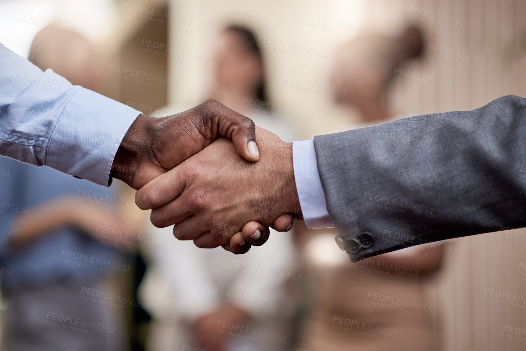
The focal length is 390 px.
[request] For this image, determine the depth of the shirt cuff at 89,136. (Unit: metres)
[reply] approx. 0.386m
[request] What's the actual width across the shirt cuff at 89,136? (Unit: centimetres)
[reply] approx. 8.6cm
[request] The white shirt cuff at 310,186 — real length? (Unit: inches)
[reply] approx. 3.2in
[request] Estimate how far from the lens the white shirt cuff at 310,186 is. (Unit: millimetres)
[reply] approx. 354mm
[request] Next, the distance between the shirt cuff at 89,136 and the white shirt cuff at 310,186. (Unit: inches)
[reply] approx. 8.8in
